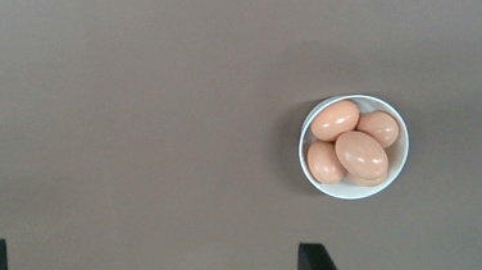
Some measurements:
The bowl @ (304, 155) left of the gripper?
No
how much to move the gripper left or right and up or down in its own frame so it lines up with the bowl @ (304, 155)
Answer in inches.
right: 5.7, down: 3.2
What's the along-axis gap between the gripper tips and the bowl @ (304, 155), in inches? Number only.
15.3
